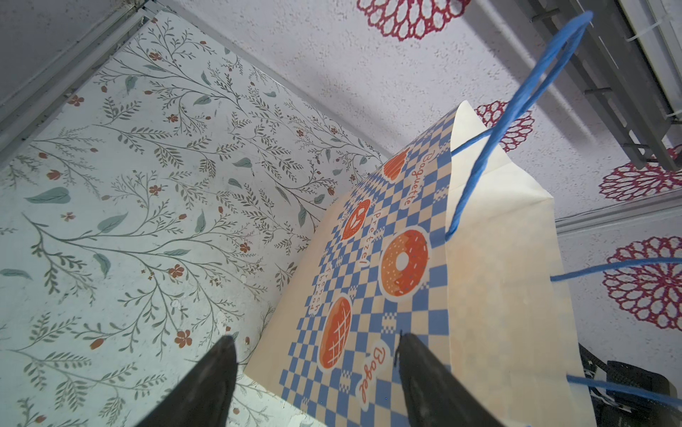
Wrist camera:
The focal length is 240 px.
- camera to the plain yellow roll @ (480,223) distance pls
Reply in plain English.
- I don't see a plain yellow roll.
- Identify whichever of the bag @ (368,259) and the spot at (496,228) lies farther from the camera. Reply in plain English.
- Measured from the camera, the farther of the bag @ (368,259) and the spot at (496,228) is the spot at (496,228).
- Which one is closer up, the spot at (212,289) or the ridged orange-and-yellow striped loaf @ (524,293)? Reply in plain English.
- This photo doesn't show any ridged orange-and-yellow striped loaf.
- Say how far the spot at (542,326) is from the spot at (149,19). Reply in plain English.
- The distance of the spot at (542,326) from the spot at (149,19) is about 25.9 inches.
